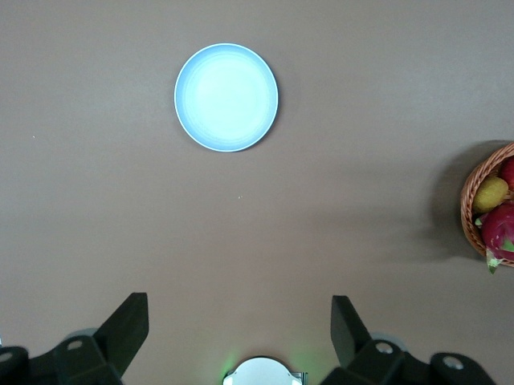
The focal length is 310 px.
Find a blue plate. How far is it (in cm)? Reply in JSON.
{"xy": [226, 97], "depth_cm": 60.4}
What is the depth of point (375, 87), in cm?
59.0
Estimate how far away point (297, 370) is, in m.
0.74
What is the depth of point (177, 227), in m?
0.68
